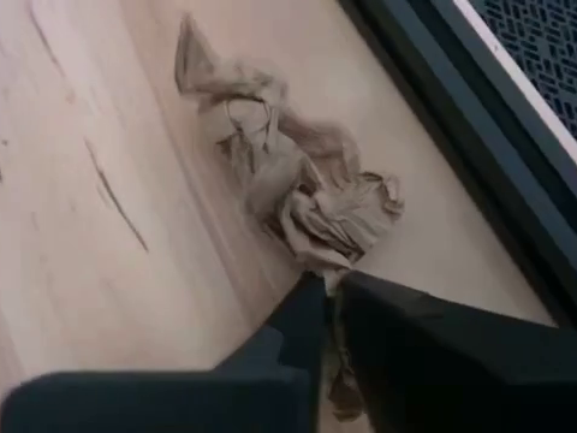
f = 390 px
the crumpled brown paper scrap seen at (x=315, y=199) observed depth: 0.11m
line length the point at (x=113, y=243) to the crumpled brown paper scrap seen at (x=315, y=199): 0.06m
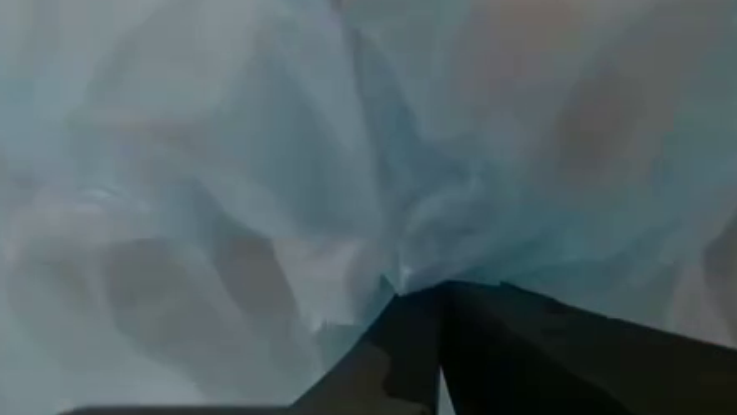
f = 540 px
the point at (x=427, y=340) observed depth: 0.08m
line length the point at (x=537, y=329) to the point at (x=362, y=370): 0.02m
